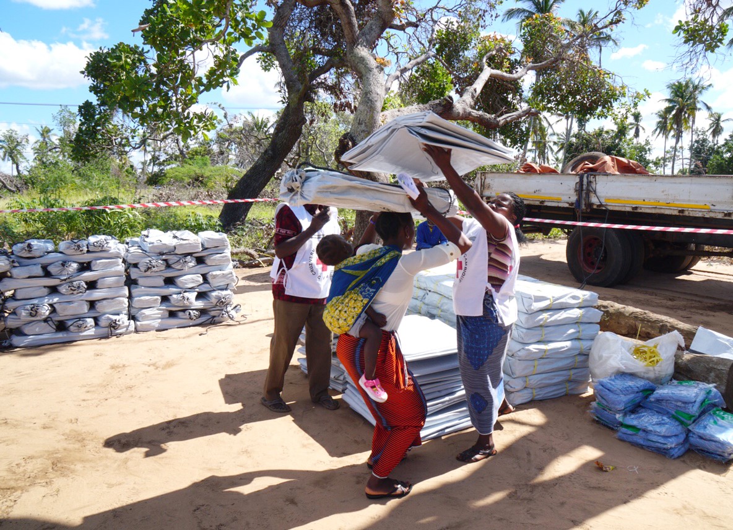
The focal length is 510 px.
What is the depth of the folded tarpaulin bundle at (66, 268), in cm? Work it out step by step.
Edge pixels: (47, 272), (81, 265)
Physical size ≈ 36.0 cm
Size in the image = √((81 − 47)² + (272 − 265)²) = 35 px
Distance = focal length × physical size / size in the image = 510 × 36.0 / 35 = 524.6 cm
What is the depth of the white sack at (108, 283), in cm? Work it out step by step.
Edge pixels: (95, 284), (125, 280)
Physical size ≈ 32.9 cm
Size in the image = √((125 − 95)² + (284 − 280)²) = 30 px
Distance = focal length × physical size / size in the image = 510 × 32.9 / 30 = 559.3 cm
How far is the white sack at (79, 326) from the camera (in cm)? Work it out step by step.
Edge pixels: (65, 327), (95, 322)
Physical size ≈ 31.6 cm
Size in the image = √((95 − 65)² + (327 − 322)²) = 30 px
Distance = focal length × physical size / size in the image = 510 × 31.6 / 30 = 537.2 cm
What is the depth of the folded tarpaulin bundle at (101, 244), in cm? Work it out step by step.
Edge pixels: (87, 241), (119, 241)
Physical size ≈ 34.4 cm
Size in the image = 119 − 87 = 32 px
Distance = focal length × physical size / size in the image = 510 × 34.4 / 32 = 548.2 cm
